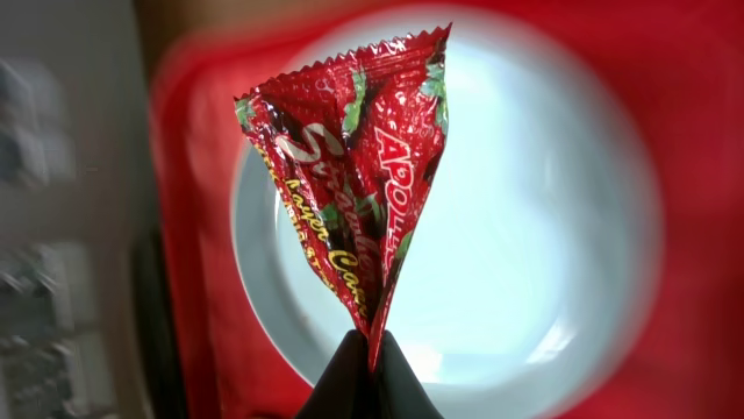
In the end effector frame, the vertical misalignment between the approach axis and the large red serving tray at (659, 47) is 68mm up.
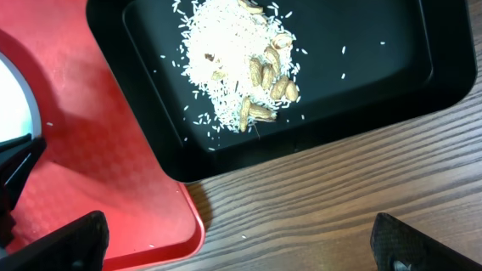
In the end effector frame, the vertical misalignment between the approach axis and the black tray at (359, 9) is 63mm up.
